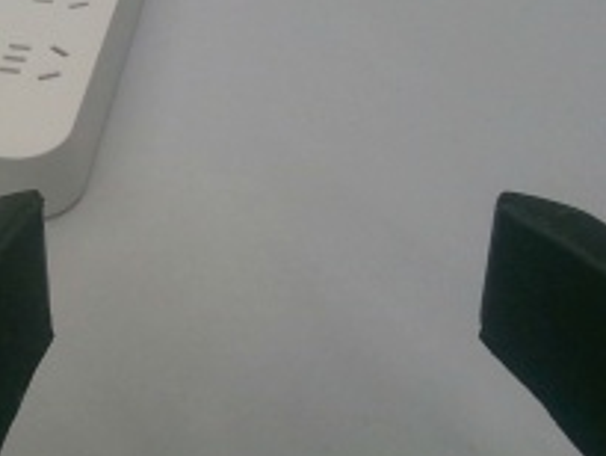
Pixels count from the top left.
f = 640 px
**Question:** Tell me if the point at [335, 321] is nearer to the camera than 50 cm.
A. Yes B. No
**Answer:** A

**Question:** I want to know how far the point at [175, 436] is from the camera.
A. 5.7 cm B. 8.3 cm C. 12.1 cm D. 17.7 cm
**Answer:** D

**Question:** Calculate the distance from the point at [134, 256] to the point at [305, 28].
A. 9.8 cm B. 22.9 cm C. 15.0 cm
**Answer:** C

